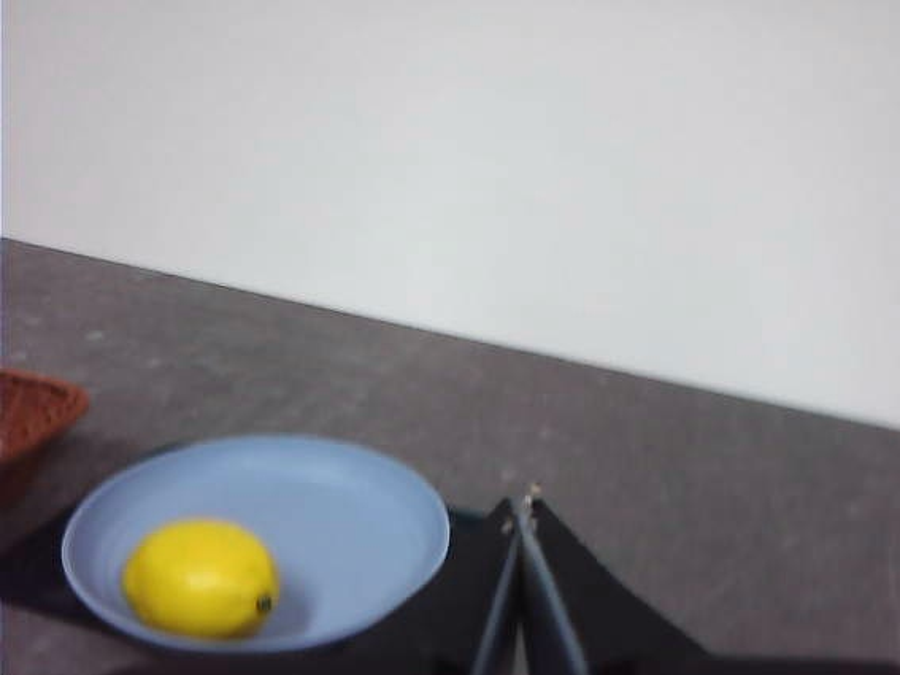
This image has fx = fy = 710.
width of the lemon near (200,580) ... 2.7 inches.
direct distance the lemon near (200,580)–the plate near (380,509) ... 5.8 inches.
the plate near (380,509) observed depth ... 18.1 inches.
